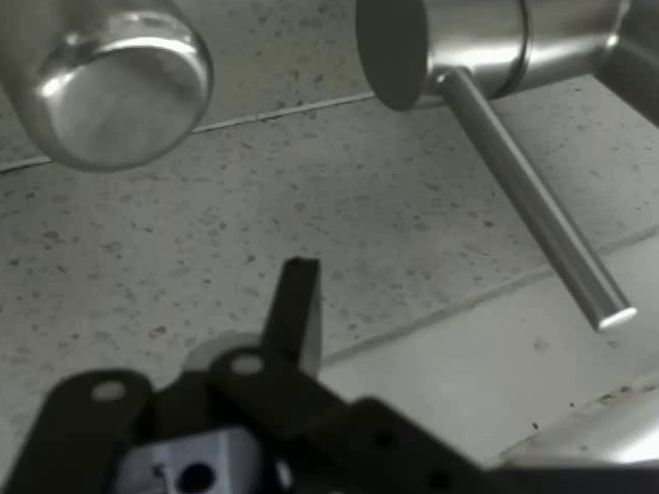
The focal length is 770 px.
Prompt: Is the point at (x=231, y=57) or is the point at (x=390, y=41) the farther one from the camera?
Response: point at (x=231, y=57)

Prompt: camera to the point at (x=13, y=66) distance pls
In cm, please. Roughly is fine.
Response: 16

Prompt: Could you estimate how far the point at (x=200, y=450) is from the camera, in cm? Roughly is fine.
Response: 12

